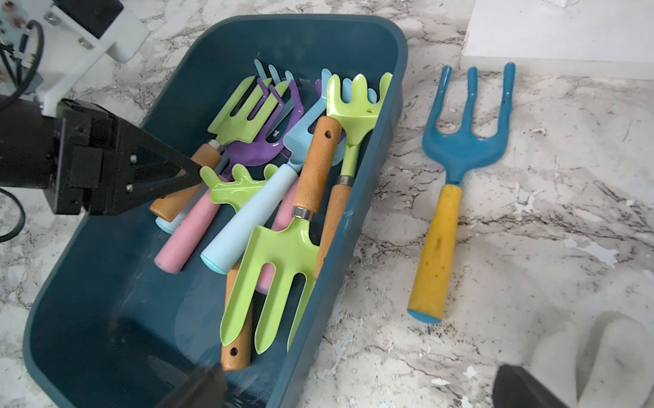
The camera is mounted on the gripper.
Depth of the spot at (376, 91) from the viewer? Roughly is fine. Spell it out.
Answer: three hundred eight millimetres
Is the spot at (74, 365) more distant from the camera than 600 millimetres? (Y/N)
Answer: N
Judging from the image, how far is the spot at (404, 113) from the spot at (74, 365)? Roughly is fine. Spell it out.
Answer: three hundred fifty-three millimetres
The spot at (641, 22): less than 180 millimetres from camera? (Y/N)
Answer: N
Please tell me the depth of the spot at (330, 29) as seen from the camera. Roughly is fine. Spell it out.
Answer: two hundred ninety-four millimetres
Am I right that the spot at (404, 113) is closer to the camera than the spot at (541, 368), or not? (Y/N)
Answer: N
how far is it the spot at (574, 13) to the spot at (330, 29)
Roughly is fine. Spell it out.
Answer: two hundred twenty-one millimetres
Depth of the spot at (574, 13) from the viewer? Roughly is fine. Spell it out.
Answer: two hundred sixty-two millimetres
